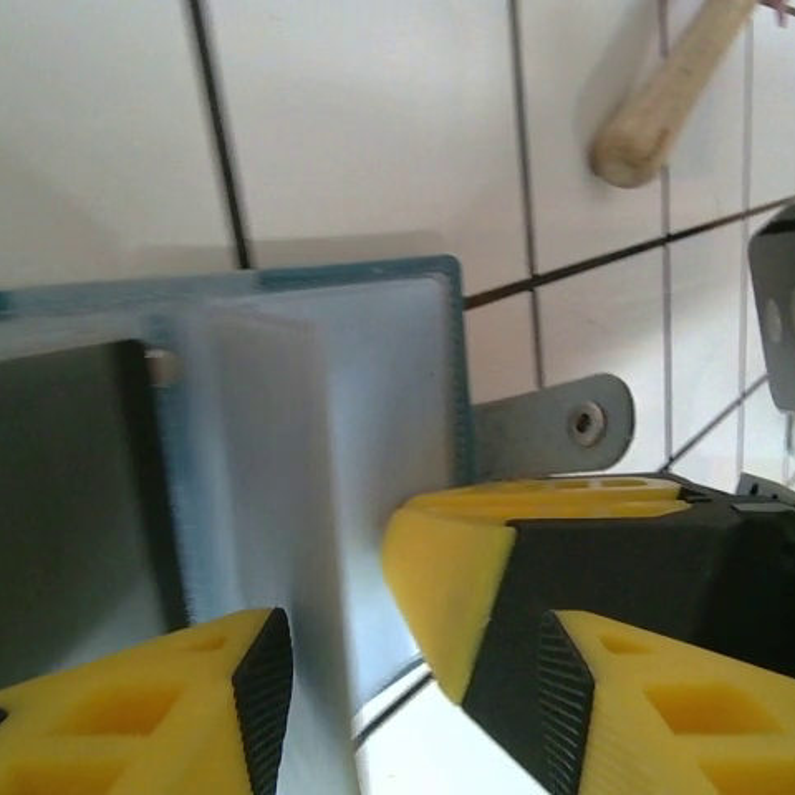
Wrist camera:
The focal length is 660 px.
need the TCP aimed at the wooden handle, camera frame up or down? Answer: up
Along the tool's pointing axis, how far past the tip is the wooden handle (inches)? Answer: about 5.9 inches
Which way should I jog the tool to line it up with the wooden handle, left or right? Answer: right
